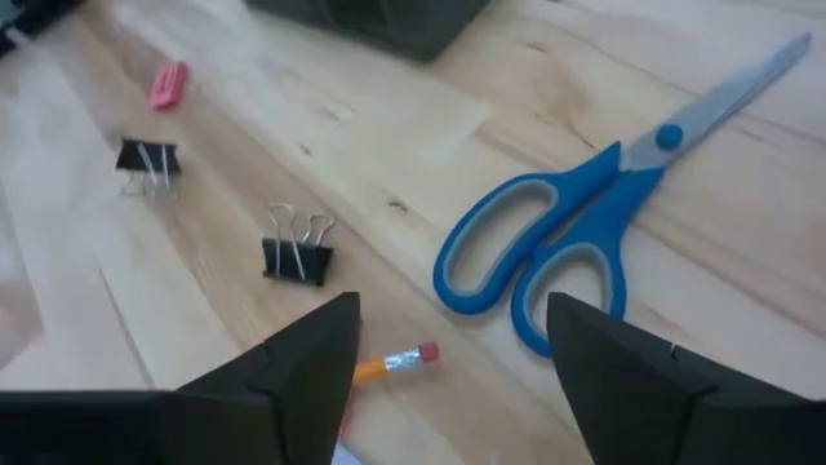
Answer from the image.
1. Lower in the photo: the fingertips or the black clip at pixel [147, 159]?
The fingertips
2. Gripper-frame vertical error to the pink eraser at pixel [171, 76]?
Up by 5.7 centimetres
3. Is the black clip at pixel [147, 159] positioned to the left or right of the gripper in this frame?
Left
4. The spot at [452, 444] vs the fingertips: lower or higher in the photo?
Lower
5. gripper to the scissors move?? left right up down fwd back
Right by 7.0 centimetres, up by 1.4 centimetres and forward by 7.4 centimetres
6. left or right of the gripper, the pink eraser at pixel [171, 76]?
Left
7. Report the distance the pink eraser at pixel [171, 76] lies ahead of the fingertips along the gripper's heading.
~24.5 centimetres
